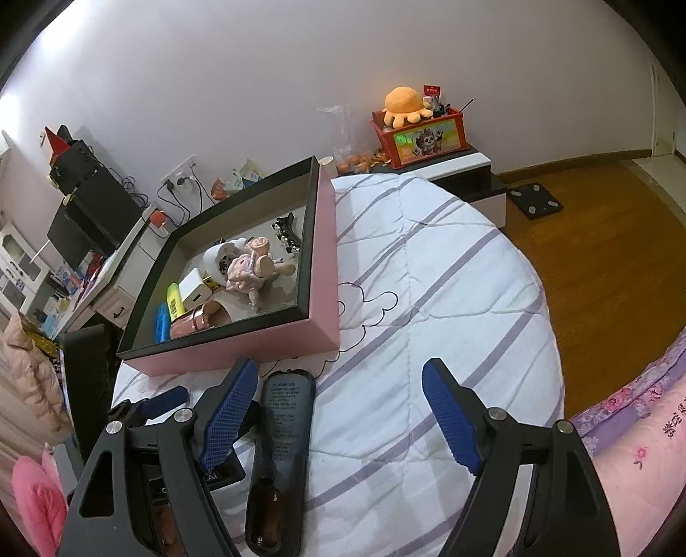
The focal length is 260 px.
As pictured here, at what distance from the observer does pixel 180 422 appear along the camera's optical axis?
0.220ft

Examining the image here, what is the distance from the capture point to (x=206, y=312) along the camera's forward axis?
225mm

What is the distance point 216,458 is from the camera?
0.219ft

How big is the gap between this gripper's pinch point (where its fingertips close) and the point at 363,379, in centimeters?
5.4

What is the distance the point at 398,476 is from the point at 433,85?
4.124 ft

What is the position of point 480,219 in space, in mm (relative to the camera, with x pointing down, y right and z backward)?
(-70, 134, -218)

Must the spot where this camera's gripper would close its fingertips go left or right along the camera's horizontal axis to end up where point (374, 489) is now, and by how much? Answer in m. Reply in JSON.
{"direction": "right", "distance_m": 0.021}

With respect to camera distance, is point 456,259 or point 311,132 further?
point 311,132

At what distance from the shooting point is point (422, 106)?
76.8 centimetres

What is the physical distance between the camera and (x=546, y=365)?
127mm

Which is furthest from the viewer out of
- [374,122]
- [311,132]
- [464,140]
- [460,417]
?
[311,132]

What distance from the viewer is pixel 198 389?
0.231 m

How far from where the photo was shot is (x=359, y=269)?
0.237 metres

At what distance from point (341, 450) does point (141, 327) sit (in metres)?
0.317

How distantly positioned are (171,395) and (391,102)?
41.00 inches

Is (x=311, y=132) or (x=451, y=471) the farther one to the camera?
(x=311, y=132)

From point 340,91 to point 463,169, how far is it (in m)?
0.576

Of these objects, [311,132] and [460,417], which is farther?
[311,132]

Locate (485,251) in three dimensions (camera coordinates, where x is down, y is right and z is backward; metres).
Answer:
(-0.035, 0.121, -0.193)

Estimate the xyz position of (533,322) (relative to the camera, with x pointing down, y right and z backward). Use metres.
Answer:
(0.020, 0.134, -0.146)

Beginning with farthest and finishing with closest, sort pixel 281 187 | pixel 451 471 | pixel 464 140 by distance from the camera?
pixel 464 140, pixel 281 187, pixel 451 471

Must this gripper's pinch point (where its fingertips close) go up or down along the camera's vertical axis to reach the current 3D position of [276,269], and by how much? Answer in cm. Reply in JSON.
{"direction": "up", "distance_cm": 5.8}

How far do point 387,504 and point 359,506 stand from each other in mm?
17

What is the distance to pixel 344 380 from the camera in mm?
181

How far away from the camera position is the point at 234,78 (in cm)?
73.6

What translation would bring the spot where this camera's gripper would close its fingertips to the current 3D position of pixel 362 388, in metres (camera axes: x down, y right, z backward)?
(0.028, 0.015, -0.043)

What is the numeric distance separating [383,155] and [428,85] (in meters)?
0.389
